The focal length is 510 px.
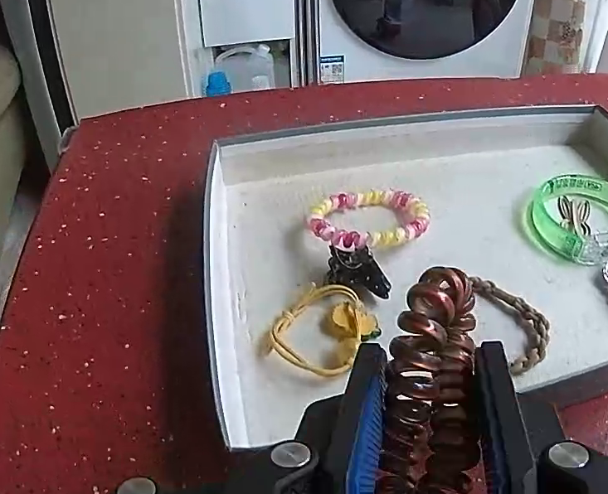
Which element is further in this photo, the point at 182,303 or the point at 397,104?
the point at 397,104

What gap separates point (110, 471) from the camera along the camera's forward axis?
210mm

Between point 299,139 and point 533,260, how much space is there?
167 millimetres

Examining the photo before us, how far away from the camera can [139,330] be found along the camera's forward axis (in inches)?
10.55

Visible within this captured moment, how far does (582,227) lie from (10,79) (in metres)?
1.00

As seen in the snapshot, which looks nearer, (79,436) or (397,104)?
(79,436)

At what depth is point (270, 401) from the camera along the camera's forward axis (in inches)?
8.92

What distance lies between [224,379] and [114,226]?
0.563 feet

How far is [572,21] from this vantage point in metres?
1.20

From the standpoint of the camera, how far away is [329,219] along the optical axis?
311 mm

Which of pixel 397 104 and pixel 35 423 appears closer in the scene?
pixel 35 423

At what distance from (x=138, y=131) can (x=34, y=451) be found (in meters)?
0.28

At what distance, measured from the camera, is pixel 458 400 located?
0.11 meters

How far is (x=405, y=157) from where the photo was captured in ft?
1.15

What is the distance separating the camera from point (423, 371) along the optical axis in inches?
4.29

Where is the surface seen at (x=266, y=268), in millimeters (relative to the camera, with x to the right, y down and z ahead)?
(-21, 12, 288)

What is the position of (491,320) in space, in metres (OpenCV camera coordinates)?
(0.093, 0.038, 0.243)

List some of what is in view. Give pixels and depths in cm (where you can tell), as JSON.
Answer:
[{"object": "little black clip", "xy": [356, 273], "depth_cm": 25.9}, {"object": "clear green plastic bangle", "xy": [584, 215]}, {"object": "brown curly coil hair tie", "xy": [429, 364]}, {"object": "yellow string tie", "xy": [315, 326]}]
